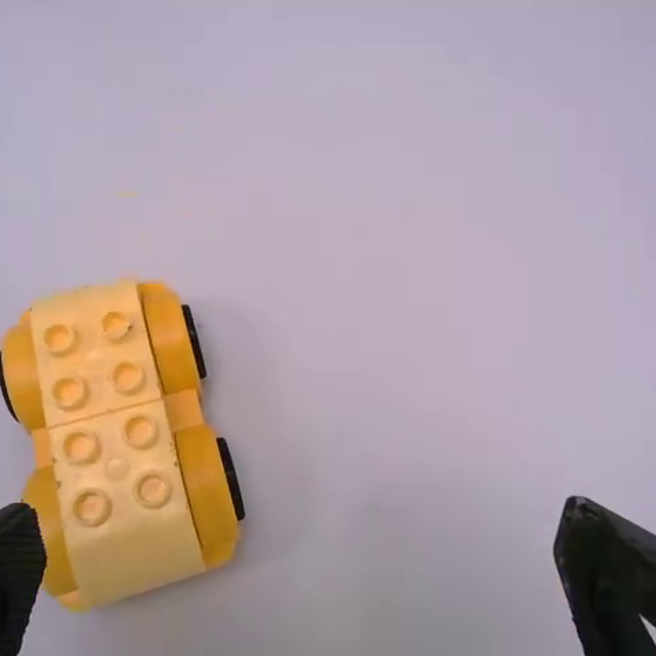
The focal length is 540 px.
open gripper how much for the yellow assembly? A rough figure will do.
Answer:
0.05m
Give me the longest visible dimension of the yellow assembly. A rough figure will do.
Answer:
0.09m
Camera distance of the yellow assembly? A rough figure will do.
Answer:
0.14m
